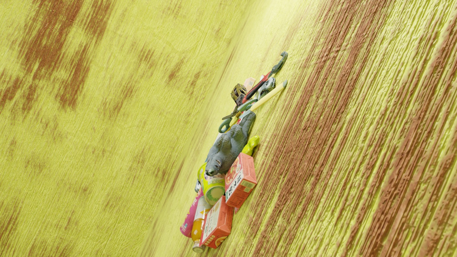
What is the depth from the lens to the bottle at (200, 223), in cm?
104.3
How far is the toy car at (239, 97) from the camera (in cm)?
132.5
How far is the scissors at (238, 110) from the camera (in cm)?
114.0
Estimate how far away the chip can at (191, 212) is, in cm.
117.9
